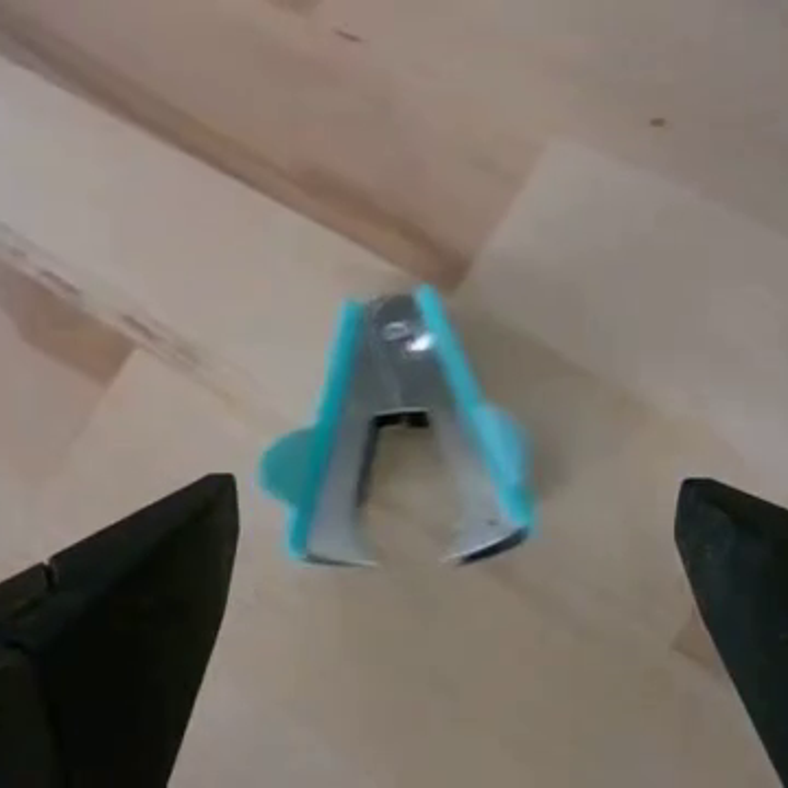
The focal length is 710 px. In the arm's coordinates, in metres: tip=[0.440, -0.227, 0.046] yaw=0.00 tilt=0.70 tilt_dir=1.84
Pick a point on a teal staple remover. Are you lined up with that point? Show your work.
Teal staple remover: at (401, 379)
Spot straight below the gripper: (483, 545)
Gap right in the picture ≈ -0.014 m
Gap up in the picture ≈ 0.030 m
Picture right, in the arm's axes = (cos(yaw), sin(yaw)) = (cos(0.00), sin(0.00)) = (1.000, 0.000)
Picture up, in the arm's axes = (-sin(yaw), cos(yaw)) = (0.000, 1.000)
Move = gap right × picture right + gap up × picture up = -0.014 × (1.000, 0.000) + 0.030 × (0.000, 1.000) = (-0.014, 0.030) m
Target = tip + move = (0.440, -0.227) + (-0.014, 0.030) = (0.426, -0.197) m
Distance to move = √((-0.014)² + 0.030²) = 0.033 m
Lined up (within 0.02 m)? 0.033 ≥ 0.02, so no
